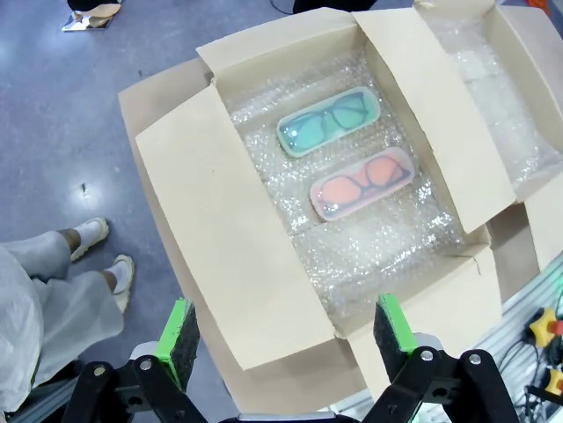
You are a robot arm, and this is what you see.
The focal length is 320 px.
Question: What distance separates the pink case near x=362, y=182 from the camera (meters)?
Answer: Around 0.470 meters.

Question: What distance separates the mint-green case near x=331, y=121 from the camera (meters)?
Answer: Around 0.457 meters.

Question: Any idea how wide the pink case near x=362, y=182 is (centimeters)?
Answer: About 6.4 centimeters across.

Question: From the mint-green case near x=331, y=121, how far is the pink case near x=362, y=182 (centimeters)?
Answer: The distance is about 10.4 centimeters.

